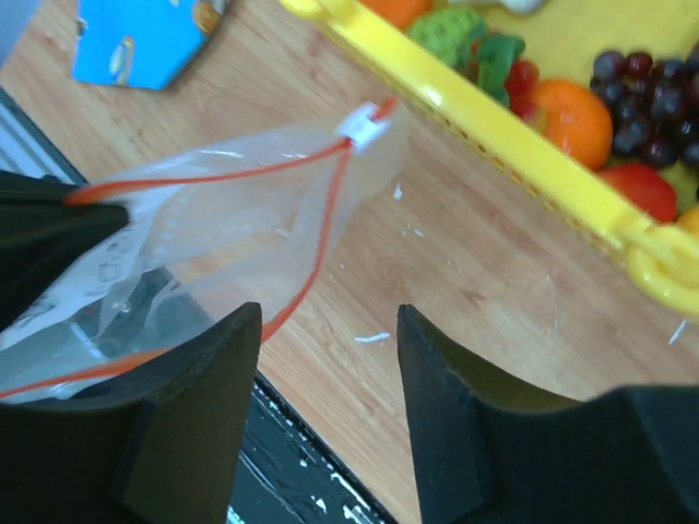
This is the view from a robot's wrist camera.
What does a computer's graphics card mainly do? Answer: Renders images for the display
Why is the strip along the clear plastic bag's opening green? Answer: The strip along the bag's opening is actually orange-red, not green.
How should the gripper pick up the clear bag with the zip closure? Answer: Pinch it gently by the rim
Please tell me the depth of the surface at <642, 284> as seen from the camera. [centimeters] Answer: 13
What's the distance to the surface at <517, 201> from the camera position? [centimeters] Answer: 36
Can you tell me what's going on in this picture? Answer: A dark gripper is near an open clear zip bag over a wooden surface, with a yellow container of colourful fruit and vegetables at the upper right and a blue item at the upper left.
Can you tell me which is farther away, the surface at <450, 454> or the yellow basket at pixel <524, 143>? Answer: yellow basket at pixel <524, 143>
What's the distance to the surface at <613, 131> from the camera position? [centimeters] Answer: 31
